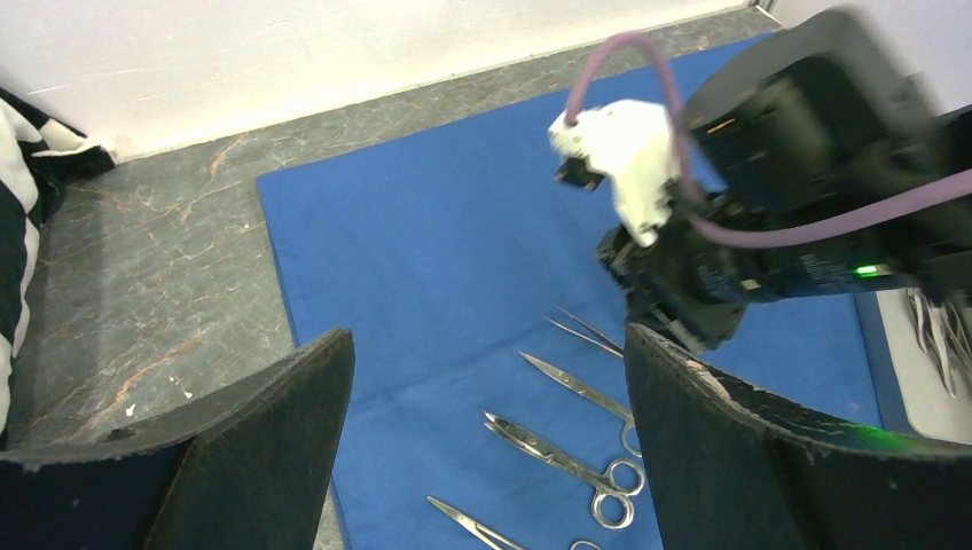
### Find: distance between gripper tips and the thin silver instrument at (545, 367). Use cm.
29.6 centimetres

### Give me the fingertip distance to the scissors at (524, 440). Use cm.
27.9 centimetres

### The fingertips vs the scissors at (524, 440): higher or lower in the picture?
higher

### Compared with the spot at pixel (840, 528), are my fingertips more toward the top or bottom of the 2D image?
top

